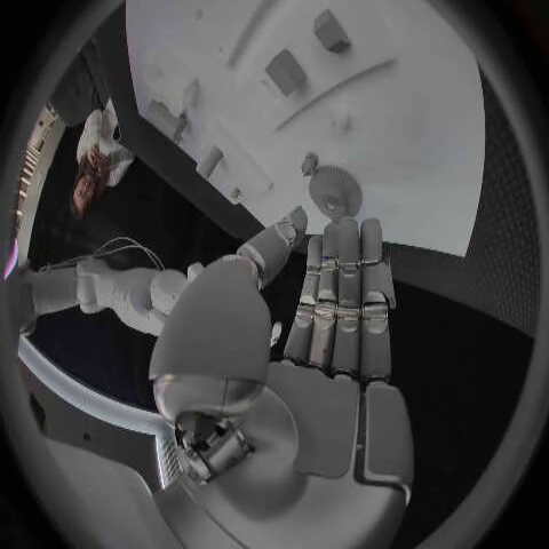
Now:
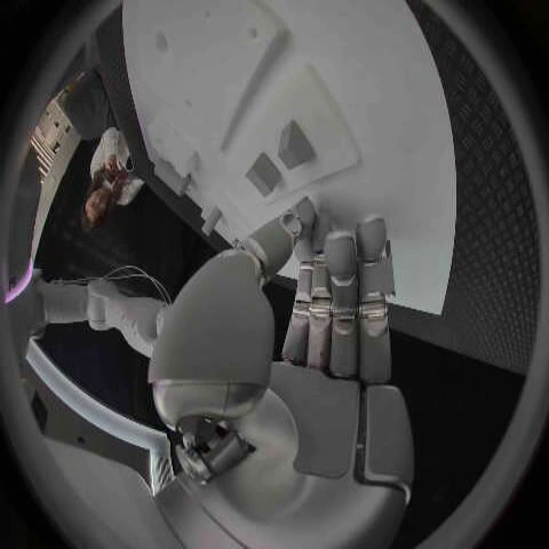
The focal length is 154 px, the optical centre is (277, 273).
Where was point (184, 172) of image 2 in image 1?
[180, 108]
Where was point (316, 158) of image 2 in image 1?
[349, 49]
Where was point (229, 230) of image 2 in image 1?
[229, 175]
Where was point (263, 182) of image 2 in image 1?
[287, 74]
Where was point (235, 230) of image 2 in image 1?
[236, 172]
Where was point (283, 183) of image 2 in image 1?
[305, 86]
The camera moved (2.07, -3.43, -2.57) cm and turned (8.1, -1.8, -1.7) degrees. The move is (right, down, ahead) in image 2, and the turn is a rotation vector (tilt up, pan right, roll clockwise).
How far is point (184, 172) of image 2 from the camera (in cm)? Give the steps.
Same point in image 1: (180, 108)
Lens distortion: too large to triangulate
Depth by eye: about 17.2 cm
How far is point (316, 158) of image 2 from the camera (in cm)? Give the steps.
Same point in image 1: (349, 49)
Lens distortion: too large to triangulate
Depth by eye: about 8.2 cm
